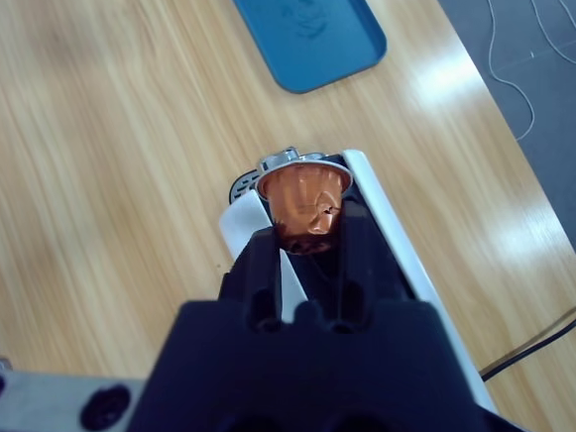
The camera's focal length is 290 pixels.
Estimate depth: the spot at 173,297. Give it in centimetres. Around 33.7 centimetres.
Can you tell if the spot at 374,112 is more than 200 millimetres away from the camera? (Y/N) Y.
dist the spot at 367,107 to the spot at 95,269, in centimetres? Around 38.8 centimetres.
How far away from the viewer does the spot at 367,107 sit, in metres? Around 0.404 metres.
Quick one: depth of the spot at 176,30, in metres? Around 0.405 metres.
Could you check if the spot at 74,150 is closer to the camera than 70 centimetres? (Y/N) Y.
